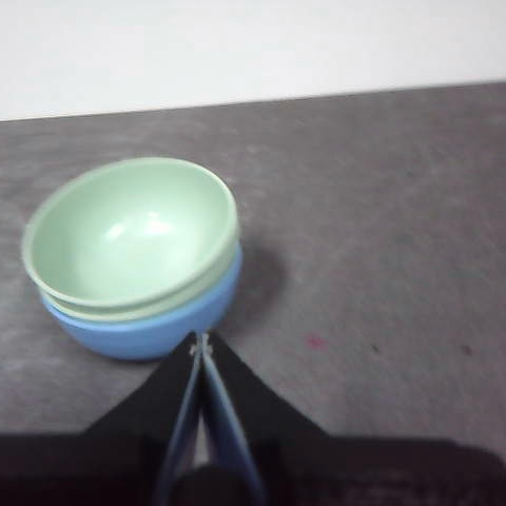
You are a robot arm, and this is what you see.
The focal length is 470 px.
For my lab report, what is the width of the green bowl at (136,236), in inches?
~5.1 in
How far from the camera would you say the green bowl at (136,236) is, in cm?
~38.3 cm
